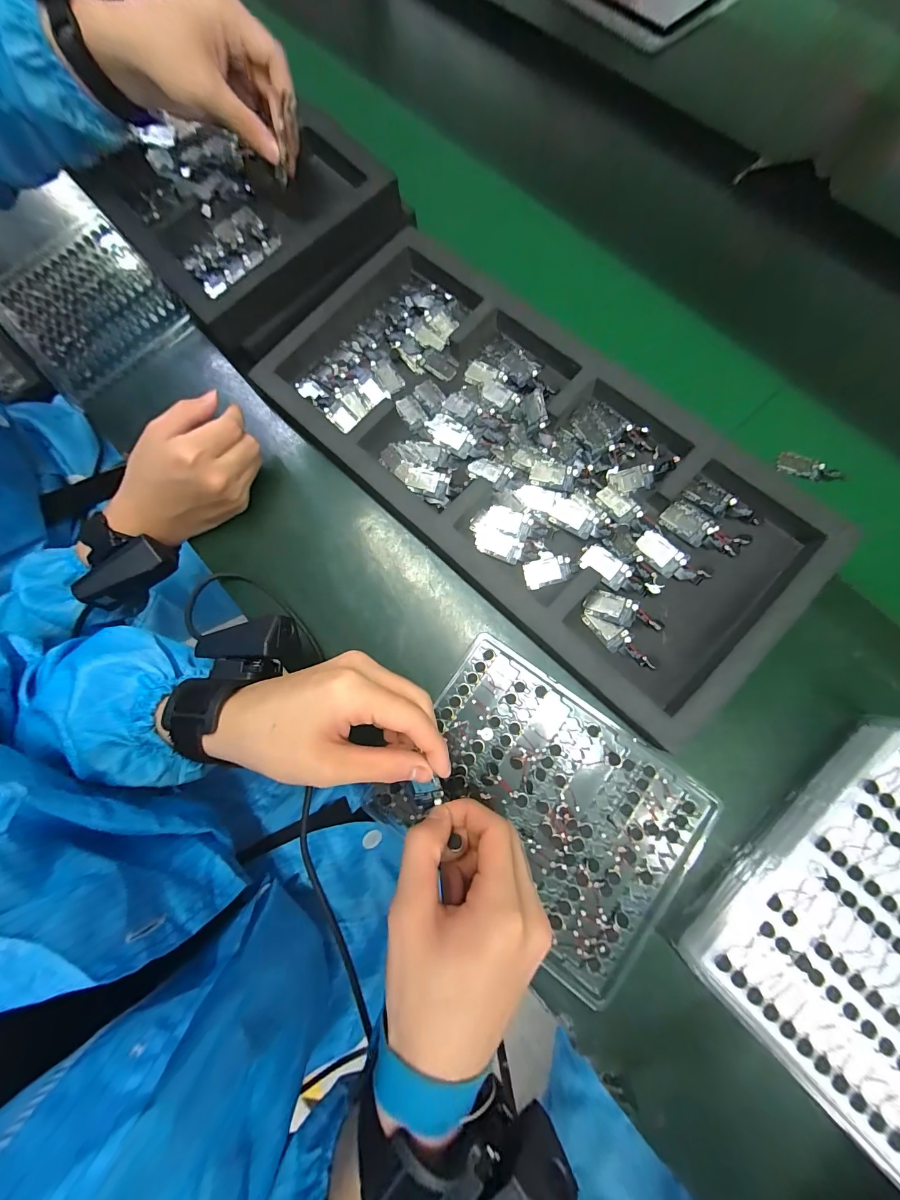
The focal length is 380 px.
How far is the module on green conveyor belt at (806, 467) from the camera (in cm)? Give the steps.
Edges: (775, 460), (844, 479)
Physical span ≈ 6.4 cm
Apparent span = √((844 − 775)² + (479 − 460)²) = 72 px
Distance = focal length × physical span ÷ apparent span = 380 × 6.4 ÷ 72 = 33.8 cm
